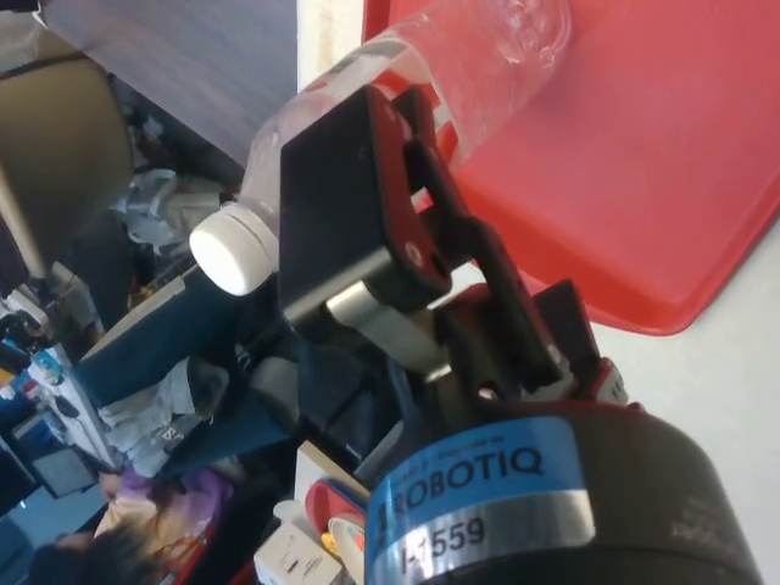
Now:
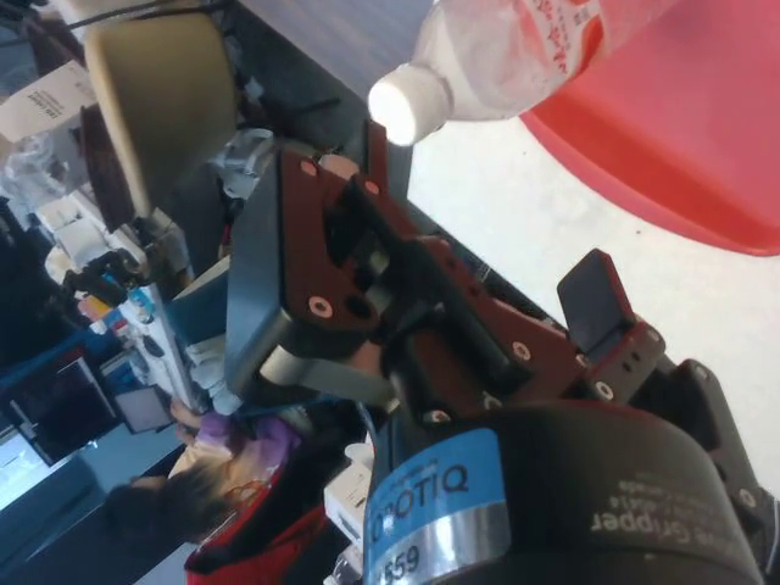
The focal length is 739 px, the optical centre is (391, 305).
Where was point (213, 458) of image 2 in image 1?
[139, 514]
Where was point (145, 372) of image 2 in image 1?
[63, 431]
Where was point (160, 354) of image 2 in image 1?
[75, 414]
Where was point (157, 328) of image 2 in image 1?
[69, 388]
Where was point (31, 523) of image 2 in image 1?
out of view
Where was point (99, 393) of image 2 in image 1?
[14, 458]
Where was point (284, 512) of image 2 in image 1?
[222, 565]
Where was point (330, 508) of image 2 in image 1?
[262, 575]
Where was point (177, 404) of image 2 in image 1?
[99, 463]
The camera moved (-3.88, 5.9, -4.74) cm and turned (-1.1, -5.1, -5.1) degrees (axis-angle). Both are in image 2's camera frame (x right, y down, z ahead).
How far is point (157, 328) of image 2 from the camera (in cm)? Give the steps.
Same point in image 1: (69, 388)
Lens distortion: small
Without the rotation = (69, 388) rotated by (1.1, 5.1, 5.1) degrees = (140, 346)
Disparity in y = 346 − 328 = 18 px
Pixels from centre = 346 − 305 = 41 px
Depth = (focal length × move down − pixels from centre × move ahead) / disparity = (739 × 5.9 − 41 × (-4.74)) / 18 = (4360.1 − (-194.34)) / 18 = 4554.44 / 18 = 253.0 cm
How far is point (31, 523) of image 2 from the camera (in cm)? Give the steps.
Same point in image 1: out of view, so can't triangulate
Depth by eye ≈ 609.7 cm
